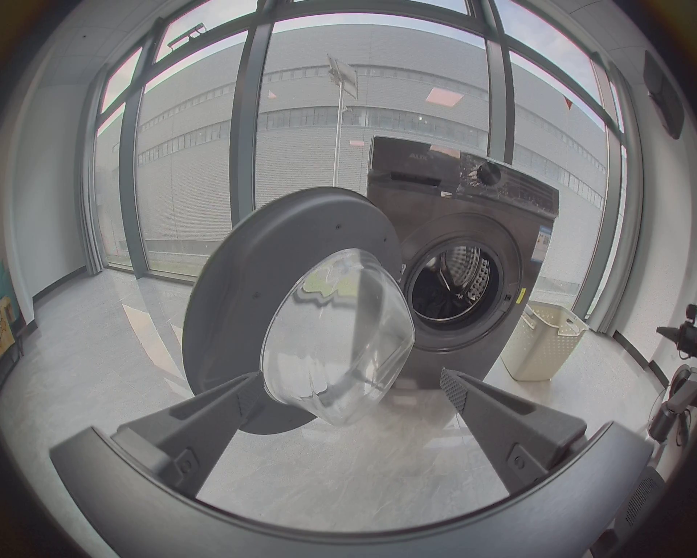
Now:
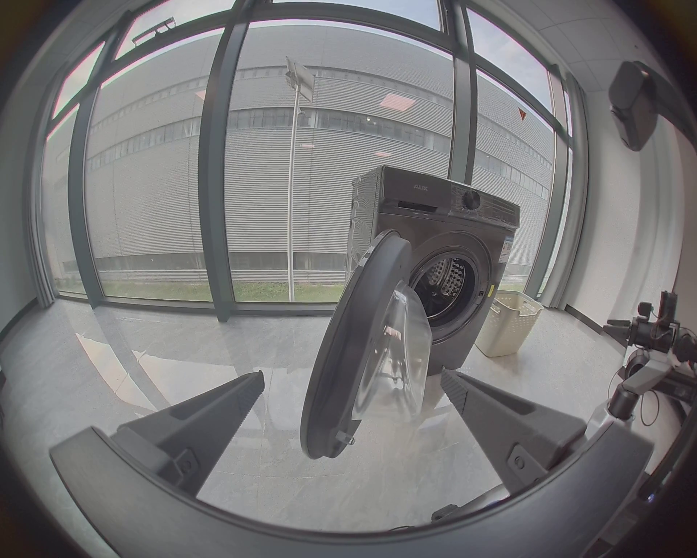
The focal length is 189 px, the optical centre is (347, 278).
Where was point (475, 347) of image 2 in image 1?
[501, 364]
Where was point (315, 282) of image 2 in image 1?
hidden
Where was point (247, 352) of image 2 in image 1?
hidden
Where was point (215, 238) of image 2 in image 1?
hidden
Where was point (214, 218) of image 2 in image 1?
[243, 205]
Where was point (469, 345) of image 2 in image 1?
[490, 359]
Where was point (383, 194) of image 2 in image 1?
[371, 166]
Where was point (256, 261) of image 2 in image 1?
hidden
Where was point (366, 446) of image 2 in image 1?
[339, 448]
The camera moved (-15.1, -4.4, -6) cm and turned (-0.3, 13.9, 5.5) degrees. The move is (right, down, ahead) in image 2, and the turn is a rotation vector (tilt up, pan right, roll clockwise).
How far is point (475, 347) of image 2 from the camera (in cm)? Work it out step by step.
Match in image 1: (501, 364)
Lens distortion: too large to triangulate
Depth by eye ≈ 100.8 cm
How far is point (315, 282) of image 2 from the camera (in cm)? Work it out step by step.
Match in image 1: hidden, so can't triangulate
Depth by eye ≈ 121.4 cm
